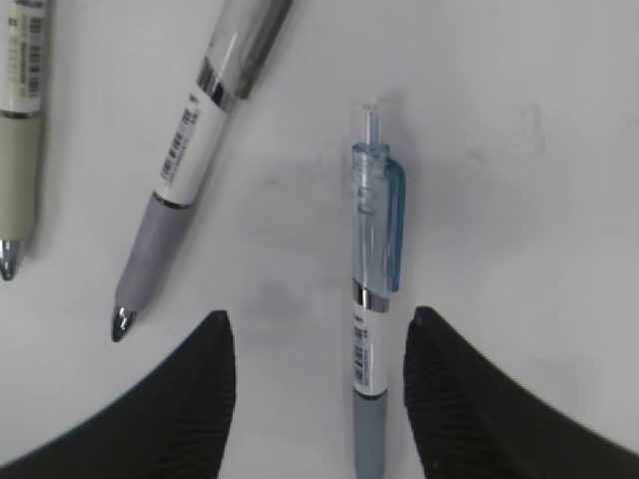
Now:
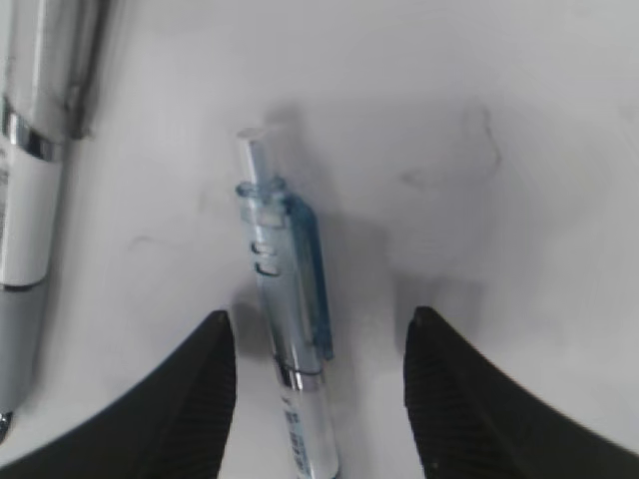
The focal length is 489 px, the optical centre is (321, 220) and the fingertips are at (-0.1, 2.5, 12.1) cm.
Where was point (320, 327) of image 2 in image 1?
[393, 264]
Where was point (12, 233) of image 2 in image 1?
[186, 161]
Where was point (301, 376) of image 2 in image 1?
[373, 298]
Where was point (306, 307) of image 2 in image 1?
[387, 244]
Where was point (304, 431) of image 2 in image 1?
[369, 346]
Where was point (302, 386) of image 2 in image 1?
[373, 307]
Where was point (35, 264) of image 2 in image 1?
[189, 190]
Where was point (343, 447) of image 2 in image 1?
[392, 371]
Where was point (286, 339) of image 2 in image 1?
[367, 267]
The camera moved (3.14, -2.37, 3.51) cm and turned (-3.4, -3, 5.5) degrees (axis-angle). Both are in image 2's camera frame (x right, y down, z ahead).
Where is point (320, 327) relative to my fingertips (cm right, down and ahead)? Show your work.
Same point in image 1: (393, 264)
Lens distortion: small
Without the rotation = (393, 264) rotated by (3.4, 3, -5.5) degrees = (422, 227)
Parallax in x = 422 - 320 = 102 px
Pixels from centre = 422 - 321 = 101 px
Depth = (focal length · move right - pixels from centre · move ahead) / parallax = (489 · 3.14 - 101 · 3.51) / 102 = (1535.46 - 354.51) / 102 = 1180.95 / 102 = 11.6 cm
Right of the camera = (x - centre x) · depth / focal length = (320 - 321) · 11.6 / 489 = 0.0 cm
Down from the camera = (y - centre y) · depth / focal length = (327 - 220) · 11.6 / 489 = 2.5 cm
From the fingertips = (right, down, depth) - fingertips = (0.0, 2.5, 11.6) - (-0.1, 2.5, 12.1) = (0.1, 0.0, -0.5) cm
If I closed now, would that point be between the fingertips? yes
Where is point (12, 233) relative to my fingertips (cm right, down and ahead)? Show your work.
Same point in image 1: (186, 161)
Lens distortion: small
Without the rotation = (186, 161) rotated by (3.4, 3, -5.5) degrees = (206, 144)
Parallax in x = 206 - 12 = 194 px
Pixels from centre = 206 - 321 = -115 px
Depth = (focal length · move right - pixels from centre · move ahead) / parallax = (489 · 3.14 - (-115) · 3.51) / 194 = (1535.46 - (-403.65)) / 194 = 1939.11 / 194 = 10.0 cm
Right of the camera = (x - centre x) · depth / focal length = (12 - 321) · 10.0 / 489 = -6.3 cm
Down from the camera = (y - centre y) · depth / focal length = (233 - 220) · 10.0 / 489 = 0.3 cm
From the fingertips = (right, down, depth) - fingertips = (-6.3, 0.3, 10.0) - (-0.1, 2.5, 12.1) = (-6.2, -2.2, -2.1) cm
If I closed now, would that point be between the fingertips? no
